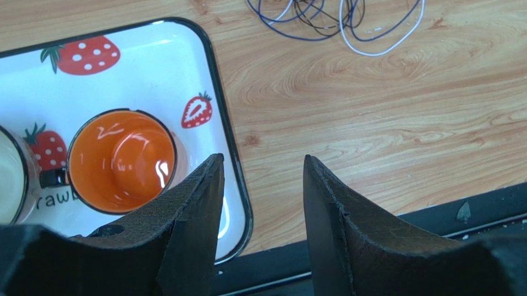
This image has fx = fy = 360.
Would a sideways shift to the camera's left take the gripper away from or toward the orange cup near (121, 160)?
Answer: toward
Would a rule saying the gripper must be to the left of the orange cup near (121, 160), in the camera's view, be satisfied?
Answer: no
